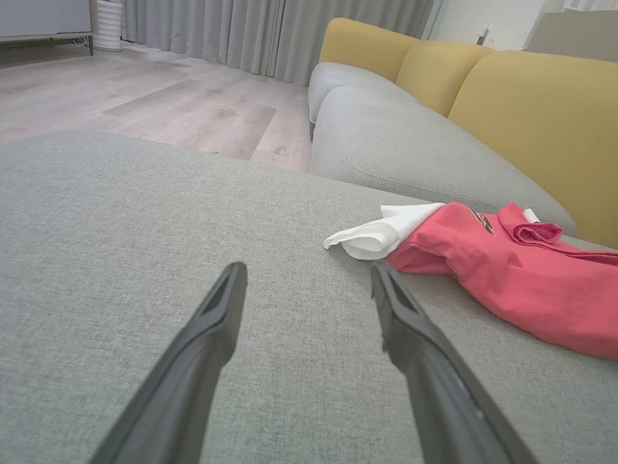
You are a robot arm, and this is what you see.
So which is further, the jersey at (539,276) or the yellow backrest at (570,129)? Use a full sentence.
Between the jersey at (539,276) and the yellow backrest at (570,129), the greater distance from the camera belongs to the yellow backrest.

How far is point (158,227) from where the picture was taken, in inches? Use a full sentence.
The range from the camera to point (158,227) is 9.5 inches.

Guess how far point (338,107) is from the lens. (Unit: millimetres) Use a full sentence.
In this image, the depth of point (338,107) is roughly 1109 millimetres.

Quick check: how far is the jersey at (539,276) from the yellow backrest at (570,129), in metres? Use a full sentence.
The direct distance between the jersey at (539,276) and the yellow backrest at (570,129) works out to 0.831 metres.

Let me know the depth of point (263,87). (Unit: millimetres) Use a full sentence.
The z-distance from the camera to point (263,87) is 2790 millimetres.

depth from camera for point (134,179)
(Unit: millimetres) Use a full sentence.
Measured from the camera, point (134,179) is 301 millimetres away.

